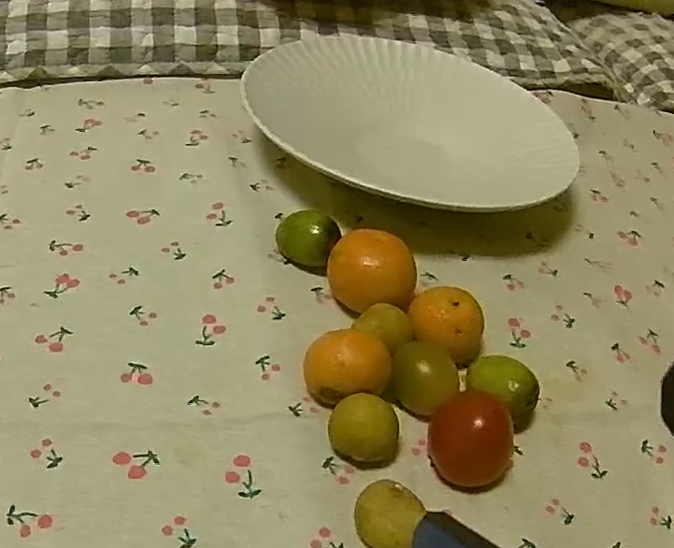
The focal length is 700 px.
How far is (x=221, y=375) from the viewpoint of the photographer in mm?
286

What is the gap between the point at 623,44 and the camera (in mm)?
639

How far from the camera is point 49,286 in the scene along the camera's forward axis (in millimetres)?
309

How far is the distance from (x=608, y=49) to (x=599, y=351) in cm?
43.7

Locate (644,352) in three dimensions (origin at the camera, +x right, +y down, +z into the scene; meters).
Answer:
(0.164, 0.036, 0.342)

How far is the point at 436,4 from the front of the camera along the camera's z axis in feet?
1.807

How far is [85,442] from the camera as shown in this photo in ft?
0.818

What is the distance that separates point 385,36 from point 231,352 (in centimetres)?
32.0

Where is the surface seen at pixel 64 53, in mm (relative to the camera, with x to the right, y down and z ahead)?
(-184, -159, 446)

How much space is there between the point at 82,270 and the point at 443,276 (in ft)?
0.596

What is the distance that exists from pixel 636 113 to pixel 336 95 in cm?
26.9

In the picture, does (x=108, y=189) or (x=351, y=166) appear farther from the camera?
(x=351, y=166)

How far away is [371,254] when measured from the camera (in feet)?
1.031

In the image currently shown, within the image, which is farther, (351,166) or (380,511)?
(351,166)

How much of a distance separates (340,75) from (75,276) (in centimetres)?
23.9

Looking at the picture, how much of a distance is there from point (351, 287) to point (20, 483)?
164mm

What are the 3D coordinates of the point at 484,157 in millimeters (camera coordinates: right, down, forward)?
(97, -75, 441)

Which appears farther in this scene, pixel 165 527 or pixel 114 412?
pixel 114 412

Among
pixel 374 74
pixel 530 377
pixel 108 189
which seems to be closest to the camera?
pixel 530 377

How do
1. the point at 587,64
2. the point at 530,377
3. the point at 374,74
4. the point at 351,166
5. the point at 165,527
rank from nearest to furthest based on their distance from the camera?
the point at 165,527
the point at 530,377
the point at 351,166
the point at 374,74
the point at 587,64

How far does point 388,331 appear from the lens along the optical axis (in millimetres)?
295

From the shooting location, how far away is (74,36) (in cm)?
45.0

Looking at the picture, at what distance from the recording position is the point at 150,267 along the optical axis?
0.331 m
